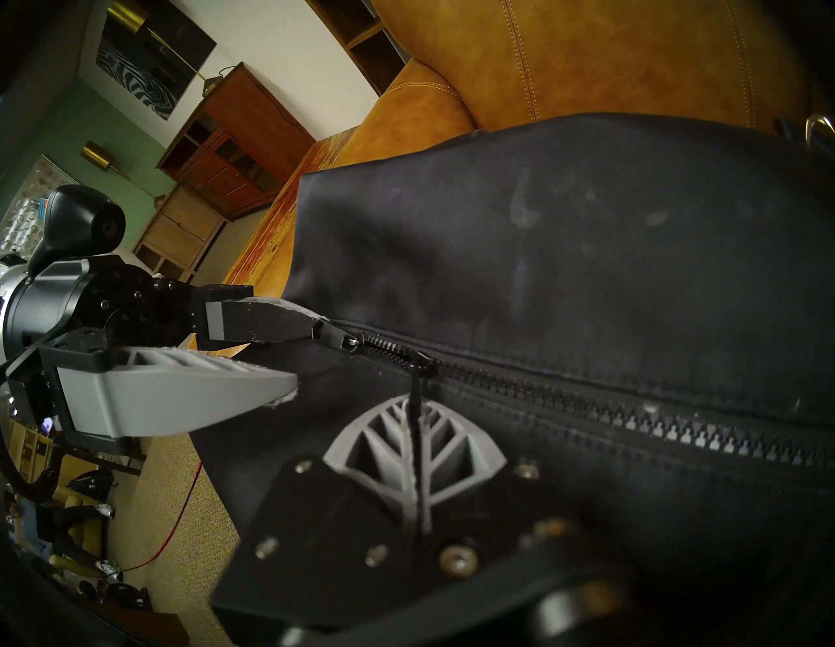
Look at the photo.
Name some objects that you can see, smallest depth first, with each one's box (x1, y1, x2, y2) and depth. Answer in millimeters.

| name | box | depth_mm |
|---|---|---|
| brown wooden cabinet | [306, 0, 410, 95] | 1240 |
| brown wooden cabinet | [158, 63, 314, 220] | 2159 |
| light wood cabinet | [134, 185, 224, 282] | 3093 |

